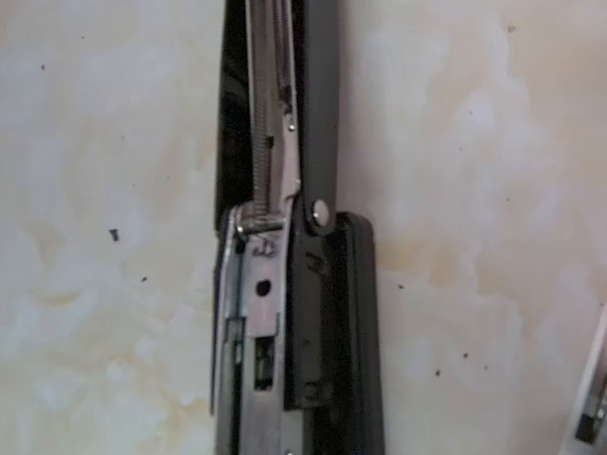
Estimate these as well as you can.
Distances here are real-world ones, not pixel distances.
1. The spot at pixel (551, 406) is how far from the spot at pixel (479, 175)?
0.059 m.
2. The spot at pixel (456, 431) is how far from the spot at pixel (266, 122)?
0.084 m.
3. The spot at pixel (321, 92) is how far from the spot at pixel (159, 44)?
0.081 m.
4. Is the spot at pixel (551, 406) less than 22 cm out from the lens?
Yes.
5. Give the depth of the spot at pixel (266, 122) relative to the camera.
0.139 m.
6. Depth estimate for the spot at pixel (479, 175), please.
0.134 m.
